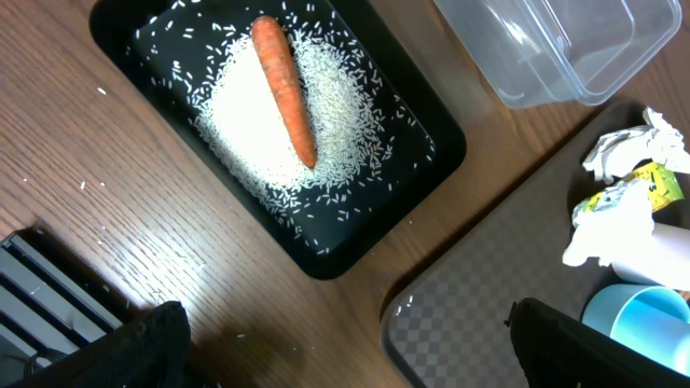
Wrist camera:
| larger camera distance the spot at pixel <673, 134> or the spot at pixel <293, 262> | The spot at pixel <673, 134>. |
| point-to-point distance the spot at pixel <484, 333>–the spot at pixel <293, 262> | 219 millimeters. |
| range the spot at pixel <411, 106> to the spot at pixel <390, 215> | 106 millimeters. |
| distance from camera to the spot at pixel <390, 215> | 330 millimeters. |
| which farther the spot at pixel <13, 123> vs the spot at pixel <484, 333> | The spot at pixel <484, 333>. |
